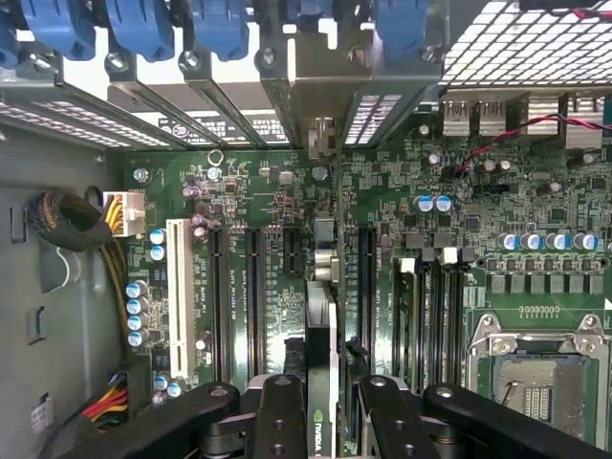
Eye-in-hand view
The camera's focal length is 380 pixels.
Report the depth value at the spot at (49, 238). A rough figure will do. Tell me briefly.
Depth: 0.15 m.
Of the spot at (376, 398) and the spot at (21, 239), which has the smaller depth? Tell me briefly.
the spot at (376, 398)
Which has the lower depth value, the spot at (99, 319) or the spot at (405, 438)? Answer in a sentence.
That would be the spot at (405, 438).
